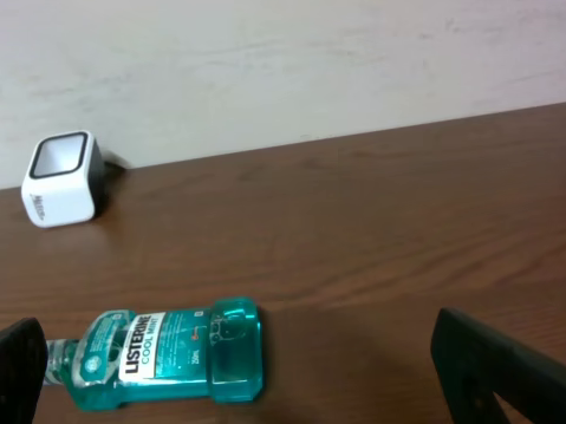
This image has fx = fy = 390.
Q: Moving the center of a region of interest from the teal plastic mouthwash bottle at x=180, y=353 over to the white cube-shaped scanner, is the horizontal move to the right or left?
A: left
Q: If the gripper needs to reach the white cube-shaped scanner, does it go right or left from the camera's viewpoint?
A: left
Q: For a loop over y counting up from 0 in top-left-origin pixel coordinates, which is reached first, the teal plastic mouthwash bottle at x=180, y=353 or the white cube-shaped scanner?
A: the white cube-shaped scanner
